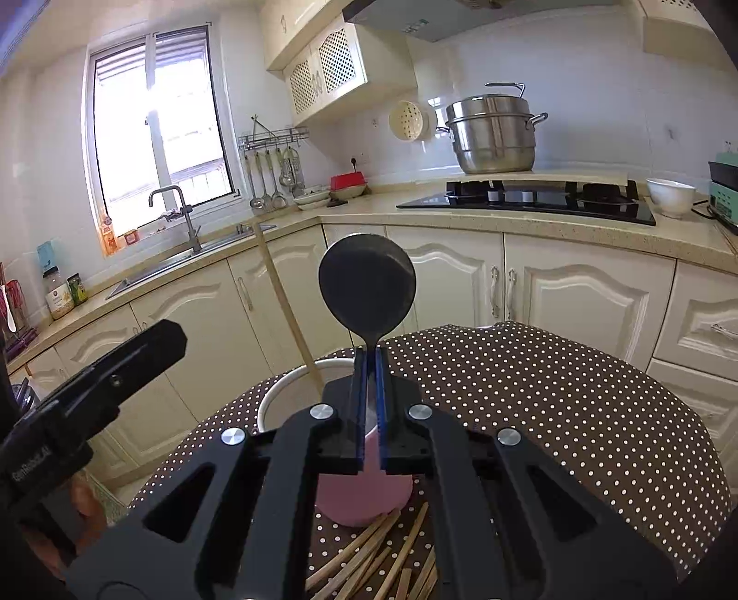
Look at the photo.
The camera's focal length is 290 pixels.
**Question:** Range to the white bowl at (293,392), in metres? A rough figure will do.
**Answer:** Depth: 0.17 metres.

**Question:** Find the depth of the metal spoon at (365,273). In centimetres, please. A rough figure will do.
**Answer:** Looks like 11 centimetres.

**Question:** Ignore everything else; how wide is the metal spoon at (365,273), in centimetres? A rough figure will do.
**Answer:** That'd be about 4 centimetres.

